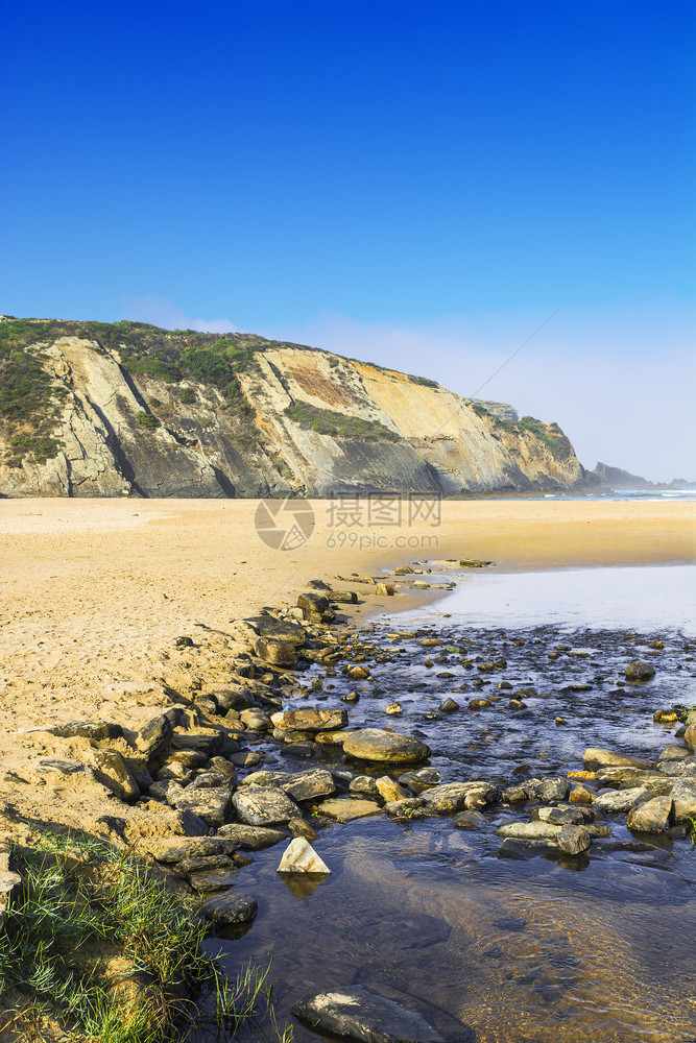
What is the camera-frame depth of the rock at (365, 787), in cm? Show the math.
Edge pixels: (348, 788), (377, 788)
Physical size parallel to the image plane ~ 27.3 cm
Size in the image = 377 - 348 = 29 px
Focal length ~ 640 px
Depth = focal length * physical size / size in the image = 640 * 27.3 / 29 = 602.5 cm
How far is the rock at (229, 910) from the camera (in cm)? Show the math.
Edge pixels: (201, 911), (257, 905)
Physical size parallel to the image plane ~ 35.7 cm
Size in the image = sqrt((257 - 201)**2 + (911 - 905)**2) = 56 px
Depth = focal length * physical size / size in the image = 640 * 35.7 / 56 = 408.0 cm
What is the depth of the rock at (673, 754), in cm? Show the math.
Edge pixels: (660, 754), (692, 751)
Physical size parallel to the image plane ~ 32.8 cm
Size in the image = sqrt((692 - 660)**2 + (754 - 751)**2) = 32 px
Depth = focal length * physical size / size in the image = 640 * 32.8 / 32 = 656.0 cm
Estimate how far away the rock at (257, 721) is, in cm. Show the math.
Edge pixels: (239, 716), (271, 723)
Physical size parallel to the image plane ~ 39.7 cm
Size in the image = sqrt((271 - 239)**2 + (723 - 716)**2) = 33 px
Depth = focal length * physical size / size in the image = 640 * 39.7 / 33 = 769.9 cm
